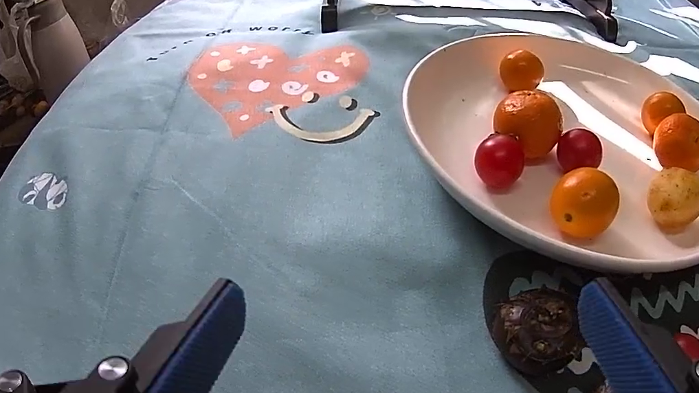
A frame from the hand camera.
<question>Which side of the image centre has room free of the dark chestnut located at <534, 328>, left or right?</question>
<answer>left</answer>
<question>For a narrow frame that holds only half the photo, left or right, which half should go in so the yellow fruit located at <675, 192> is included?</question>
<answer>right</answer>
<question>Dragging a cursor across the photo from the right edge to the left edge, which would it pass first, the dark chestnut or the yellow fruit located at <675, 192>?</question>
<answer>the yellow fruit</answer>
<question>Using top-left origin pixel coordinates, which of the dark chestnut or the yellow fruit located at <675, 192> has the minimum vertical coordinate?</question>
<answer>the yellow fruit</answer>
